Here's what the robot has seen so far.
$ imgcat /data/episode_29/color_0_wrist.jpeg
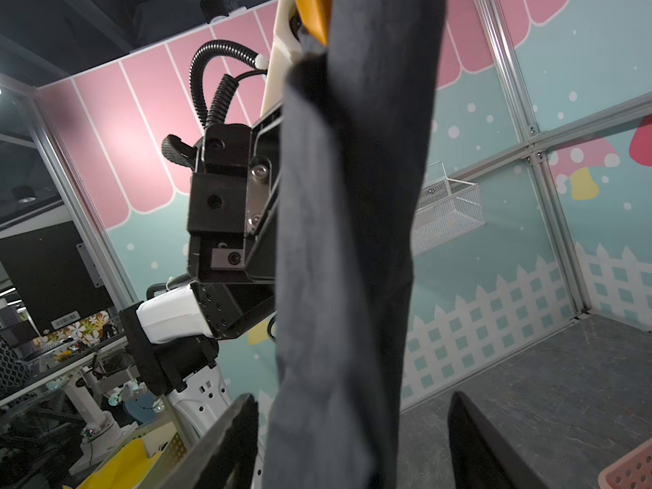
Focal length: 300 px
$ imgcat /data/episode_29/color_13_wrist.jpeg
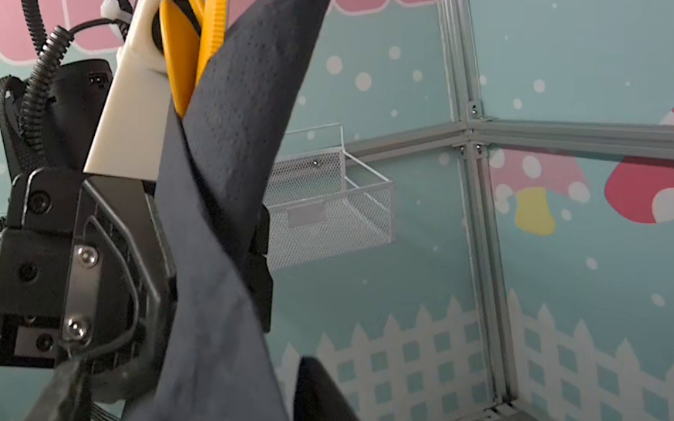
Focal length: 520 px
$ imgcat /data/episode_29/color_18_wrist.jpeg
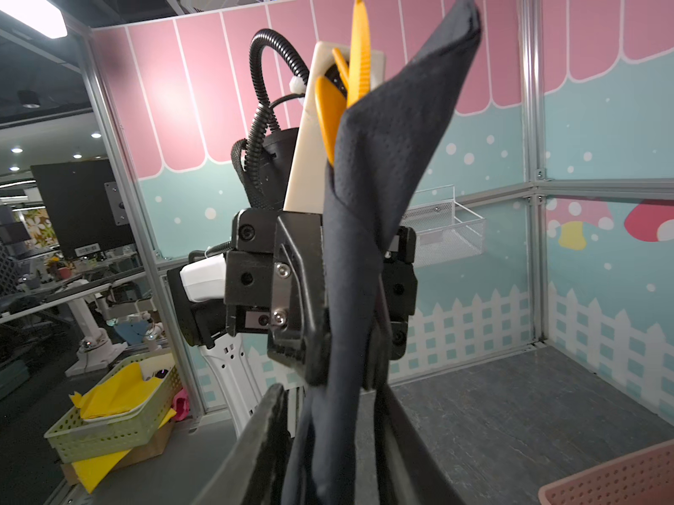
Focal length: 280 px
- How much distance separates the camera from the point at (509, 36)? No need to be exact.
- around 70 cm
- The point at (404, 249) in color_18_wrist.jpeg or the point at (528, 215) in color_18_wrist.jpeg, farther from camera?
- the point at (528, 215) in color_18_wrist.jpeg
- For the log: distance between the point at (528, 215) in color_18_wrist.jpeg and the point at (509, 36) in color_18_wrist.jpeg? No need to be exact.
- around 43 cm
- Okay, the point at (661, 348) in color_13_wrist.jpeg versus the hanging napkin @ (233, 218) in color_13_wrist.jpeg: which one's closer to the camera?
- the hanging napkin @ (233, 218) in color_13_wrist.jpeg
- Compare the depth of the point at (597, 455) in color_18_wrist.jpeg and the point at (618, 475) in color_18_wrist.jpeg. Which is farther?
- the point at (597, 455) in color_18_wrist.jpeg
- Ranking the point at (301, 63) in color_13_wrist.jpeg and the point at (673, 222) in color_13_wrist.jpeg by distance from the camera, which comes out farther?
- the point at (673, 222) in color_13_wrist.jpeg
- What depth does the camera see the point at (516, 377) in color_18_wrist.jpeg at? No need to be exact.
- around 73 cm
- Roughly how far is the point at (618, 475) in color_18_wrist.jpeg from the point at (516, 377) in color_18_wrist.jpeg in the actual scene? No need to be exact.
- around 30 cm
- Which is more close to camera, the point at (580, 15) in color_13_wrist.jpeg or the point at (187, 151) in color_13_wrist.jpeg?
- the point at (187, 151) in color_13_wrist.jpeg
